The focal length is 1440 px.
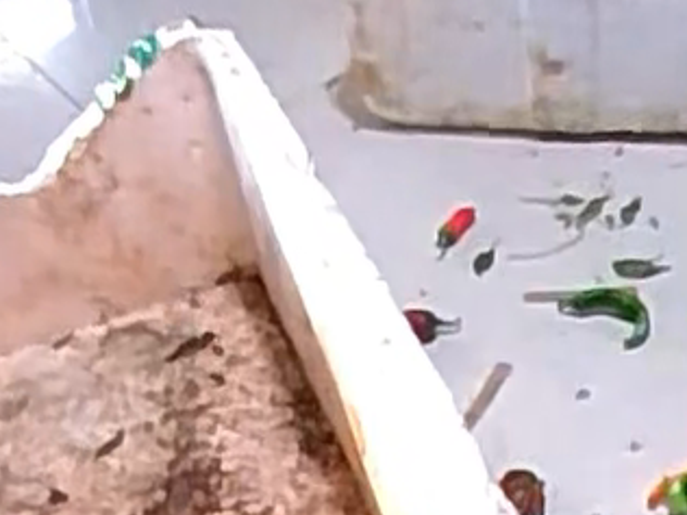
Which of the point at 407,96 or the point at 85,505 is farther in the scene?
the point at 407,96

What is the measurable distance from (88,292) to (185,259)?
8.6 cm

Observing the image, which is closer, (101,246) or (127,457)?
(127,457)

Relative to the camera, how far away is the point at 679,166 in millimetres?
1285

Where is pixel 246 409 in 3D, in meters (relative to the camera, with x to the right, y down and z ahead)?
(-0.073, 0.115, 1.087)

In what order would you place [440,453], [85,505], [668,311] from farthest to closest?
1. [668,311]
2. [85,505]
3. [440,453]

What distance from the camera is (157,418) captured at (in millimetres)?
1097

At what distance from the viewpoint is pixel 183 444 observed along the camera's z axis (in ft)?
3.519

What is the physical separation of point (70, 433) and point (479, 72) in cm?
49.9

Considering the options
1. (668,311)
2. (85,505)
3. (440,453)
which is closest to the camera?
(440,453)

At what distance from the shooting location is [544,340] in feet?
3.763

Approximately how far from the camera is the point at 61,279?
45.70 inches

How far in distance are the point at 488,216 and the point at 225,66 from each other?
0.319 m

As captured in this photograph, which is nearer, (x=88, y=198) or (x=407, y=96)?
(x=88, y=198)

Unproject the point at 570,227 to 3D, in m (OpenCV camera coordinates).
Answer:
(0.197, -0.026, 1.251)

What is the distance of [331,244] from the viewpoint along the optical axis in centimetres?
88.1

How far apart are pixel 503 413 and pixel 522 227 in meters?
0.219

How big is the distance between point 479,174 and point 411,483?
2.022 ft

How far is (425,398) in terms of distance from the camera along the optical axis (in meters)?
0.757

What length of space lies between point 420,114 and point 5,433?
49.1cm

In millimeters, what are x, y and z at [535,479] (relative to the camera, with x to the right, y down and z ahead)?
(134, 154, 997)

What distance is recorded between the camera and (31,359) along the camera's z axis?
1.174 m

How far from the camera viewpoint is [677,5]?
1.239 m
